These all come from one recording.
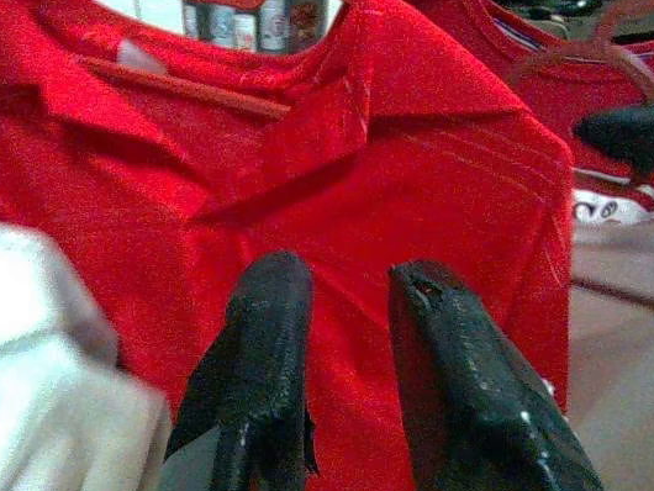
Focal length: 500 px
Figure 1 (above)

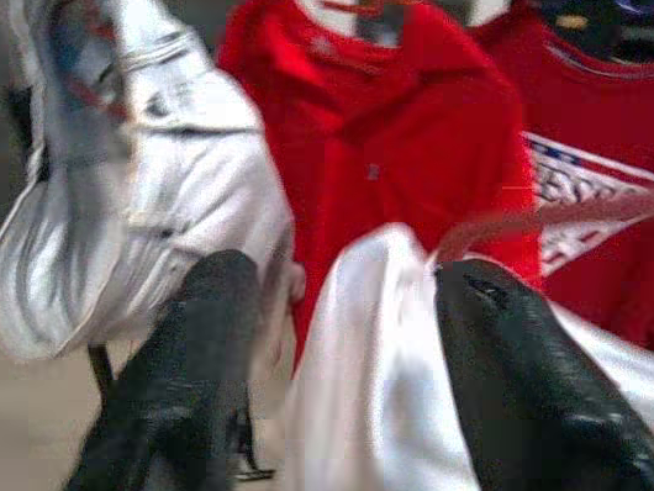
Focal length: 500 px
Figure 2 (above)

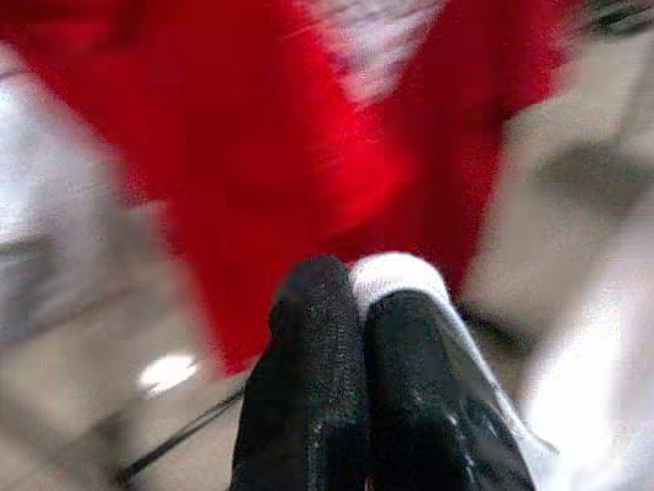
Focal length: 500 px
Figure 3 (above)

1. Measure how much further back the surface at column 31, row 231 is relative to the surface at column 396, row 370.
27.1 cm.
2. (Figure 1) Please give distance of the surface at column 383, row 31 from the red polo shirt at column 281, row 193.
8.6 cm.
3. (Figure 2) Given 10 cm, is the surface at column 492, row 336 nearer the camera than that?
Yes.
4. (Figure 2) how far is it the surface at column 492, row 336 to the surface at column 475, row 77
36.1 cm.
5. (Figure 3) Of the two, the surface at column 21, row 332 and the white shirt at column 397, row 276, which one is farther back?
The surface at column 21, row 332.
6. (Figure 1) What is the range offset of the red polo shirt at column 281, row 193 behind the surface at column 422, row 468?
16.6 cm.
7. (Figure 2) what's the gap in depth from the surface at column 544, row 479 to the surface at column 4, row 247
37.3 cm.
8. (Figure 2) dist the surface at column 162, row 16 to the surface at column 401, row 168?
24.5 cm.
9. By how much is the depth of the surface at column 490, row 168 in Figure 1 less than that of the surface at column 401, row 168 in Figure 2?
26.5 cm.
